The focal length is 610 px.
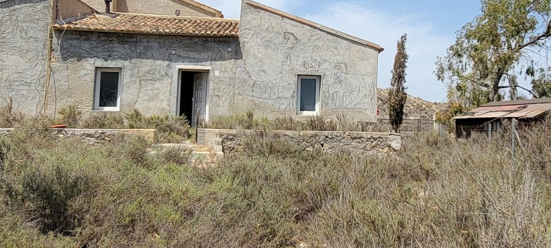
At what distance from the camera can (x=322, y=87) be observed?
54.8 ft

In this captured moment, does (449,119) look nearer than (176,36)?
No

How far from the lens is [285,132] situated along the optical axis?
43.4 ft

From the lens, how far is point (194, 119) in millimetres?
16922

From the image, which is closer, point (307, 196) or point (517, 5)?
point (307, 196)

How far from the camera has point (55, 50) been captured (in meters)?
16.2

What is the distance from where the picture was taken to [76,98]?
16252 millimetres

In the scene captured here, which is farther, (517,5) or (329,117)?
(517,5)

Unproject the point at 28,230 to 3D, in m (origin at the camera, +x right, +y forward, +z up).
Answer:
(-2.03, 5.62, -0.87)

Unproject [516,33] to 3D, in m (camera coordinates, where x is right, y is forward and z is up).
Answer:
(9.47, 22.71, 3.52)

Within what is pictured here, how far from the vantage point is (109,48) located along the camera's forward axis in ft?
53.9

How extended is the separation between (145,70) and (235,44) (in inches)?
94.1

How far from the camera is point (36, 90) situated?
1614 cm

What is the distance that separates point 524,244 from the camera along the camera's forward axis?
3734 millimetres

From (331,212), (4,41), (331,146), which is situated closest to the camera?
(331,212)

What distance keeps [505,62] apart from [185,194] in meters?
18.8

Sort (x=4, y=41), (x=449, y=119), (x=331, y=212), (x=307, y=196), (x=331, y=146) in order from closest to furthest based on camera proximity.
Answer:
(x=331, y=212), (x=307, y=196), (x=331, y=146), (x=4, y=41), (x=449, y=119)

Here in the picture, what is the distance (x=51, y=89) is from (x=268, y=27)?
5.61 metres

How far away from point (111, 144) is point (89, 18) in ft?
24.5

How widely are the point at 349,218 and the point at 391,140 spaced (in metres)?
7.68

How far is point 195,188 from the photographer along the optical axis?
23.9 ft

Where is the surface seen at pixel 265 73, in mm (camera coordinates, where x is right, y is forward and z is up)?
(-204, 16554, 1378)

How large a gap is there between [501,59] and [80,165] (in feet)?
62.5
